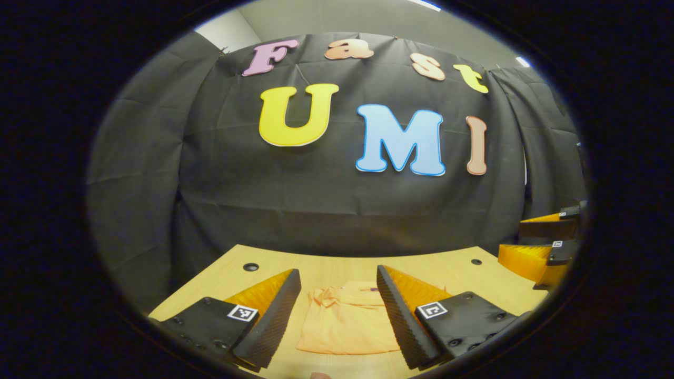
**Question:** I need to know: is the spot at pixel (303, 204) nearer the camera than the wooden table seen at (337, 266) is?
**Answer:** no

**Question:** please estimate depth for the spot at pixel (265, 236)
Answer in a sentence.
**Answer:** From where the picture was taken, the spot at pixel (265, 236) is about 0.706 metres away.

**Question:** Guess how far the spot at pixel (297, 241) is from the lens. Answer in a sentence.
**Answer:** Along the camera's viewing axis, the spot at pixel (297, 241) is 0.712 metres out.

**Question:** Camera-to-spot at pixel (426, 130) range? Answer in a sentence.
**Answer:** The spot at pixel (426, 130) has a depth from the camera of 0.639 metres.

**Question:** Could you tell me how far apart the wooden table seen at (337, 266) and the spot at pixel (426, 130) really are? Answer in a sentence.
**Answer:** The real-world distance between the wooden table seen at (337, 266) and the spot at pixel (426, 130) is approximately 0.753 metres.

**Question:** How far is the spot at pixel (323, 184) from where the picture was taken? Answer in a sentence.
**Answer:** The spot at pixel (323, 184) lies at roughly 0.699 metres from the camera.

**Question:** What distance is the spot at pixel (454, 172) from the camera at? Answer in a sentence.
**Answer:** Looking through the camera, the spot at pixel (454, 172) is about 0.632 metres away.

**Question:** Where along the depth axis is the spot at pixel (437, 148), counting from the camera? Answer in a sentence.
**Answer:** Judging by eye, the spot at pixel (437, 148) is 0.641 metres from the camera.

